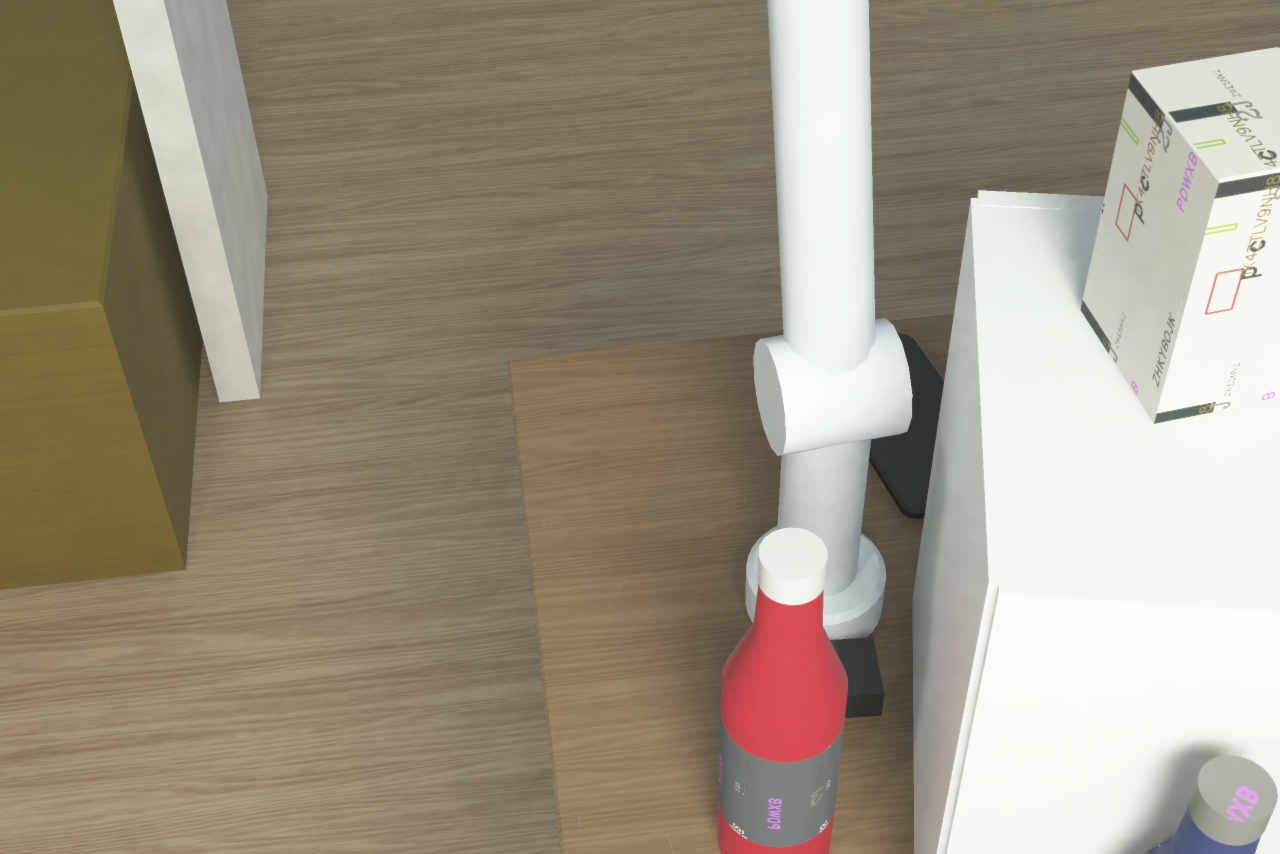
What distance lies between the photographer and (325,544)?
195.9 centimetres

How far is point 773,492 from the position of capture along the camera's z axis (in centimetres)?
110.0

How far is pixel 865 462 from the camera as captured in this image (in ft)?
3.056

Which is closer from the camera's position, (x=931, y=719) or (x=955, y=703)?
(x=955, y=703)

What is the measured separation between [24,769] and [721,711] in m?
1.148

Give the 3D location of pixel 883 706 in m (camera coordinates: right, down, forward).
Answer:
(0.137, 0.157, 0.983)

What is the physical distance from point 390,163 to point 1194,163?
1916mm

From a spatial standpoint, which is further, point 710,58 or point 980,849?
point 710,58

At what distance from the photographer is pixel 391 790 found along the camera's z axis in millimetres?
1730

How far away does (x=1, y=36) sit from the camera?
6.500 ft

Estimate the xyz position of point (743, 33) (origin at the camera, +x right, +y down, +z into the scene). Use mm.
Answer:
(158, -603, 2673)

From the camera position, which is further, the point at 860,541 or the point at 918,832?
the point at 860,541

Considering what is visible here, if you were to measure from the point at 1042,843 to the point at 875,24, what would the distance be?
208.1cm

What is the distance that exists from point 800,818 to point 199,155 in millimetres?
1242

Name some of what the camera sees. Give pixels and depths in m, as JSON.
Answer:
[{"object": "bottle", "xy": [782, 710], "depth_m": 0.801}]

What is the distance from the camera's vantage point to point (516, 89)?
257.9 cm

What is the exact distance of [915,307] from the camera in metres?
2.222

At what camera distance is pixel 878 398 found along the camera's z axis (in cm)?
88.2
